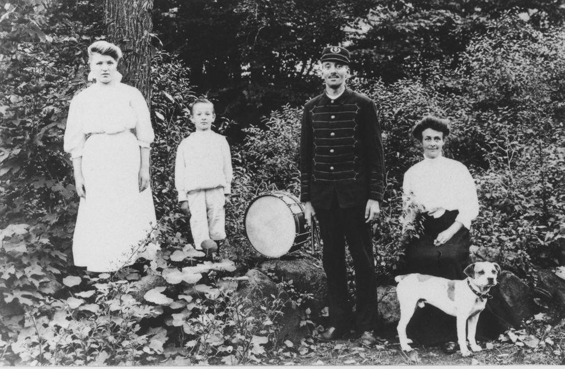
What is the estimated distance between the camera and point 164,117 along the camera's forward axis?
5.47 metres

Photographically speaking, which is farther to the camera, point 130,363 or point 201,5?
point 201,5

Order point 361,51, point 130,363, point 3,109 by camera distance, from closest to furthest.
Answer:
point 130,363
point 3,109
point 361,51

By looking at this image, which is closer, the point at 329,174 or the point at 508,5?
the point at 329,174

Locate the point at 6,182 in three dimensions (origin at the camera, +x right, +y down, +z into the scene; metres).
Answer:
(-2.40, -0.02, 4.19)

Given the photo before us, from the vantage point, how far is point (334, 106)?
392 cm

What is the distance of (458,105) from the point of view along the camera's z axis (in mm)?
6523

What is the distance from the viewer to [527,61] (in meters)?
6.61

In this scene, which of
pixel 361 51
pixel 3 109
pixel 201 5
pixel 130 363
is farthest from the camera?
pixel 361 51

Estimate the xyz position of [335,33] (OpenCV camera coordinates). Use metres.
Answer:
(0.82, -2.33, 7.43)

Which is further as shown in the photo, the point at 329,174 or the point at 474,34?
the point at 474,34

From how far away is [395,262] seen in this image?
4.28m

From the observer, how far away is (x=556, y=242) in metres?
4.54

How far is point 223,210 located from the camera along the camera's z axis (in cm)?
448

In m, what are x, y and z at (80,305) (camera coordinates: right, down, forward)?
(-1.61, 0.97, 3.83)

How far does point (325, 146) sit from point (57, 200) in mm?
2444

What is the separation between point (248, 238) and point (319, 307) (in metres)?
0.92

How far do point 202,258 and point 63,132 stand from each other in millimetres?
1683

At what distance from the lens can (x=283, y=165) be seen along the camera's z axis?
607 centimetres

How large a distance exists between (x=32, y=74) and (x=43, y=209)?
1205mm

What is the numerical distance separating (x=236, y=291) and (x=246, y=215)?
0.79 meters

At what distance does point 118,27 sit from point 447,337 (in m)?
4.06

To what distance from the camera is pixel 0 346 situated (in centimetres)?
363
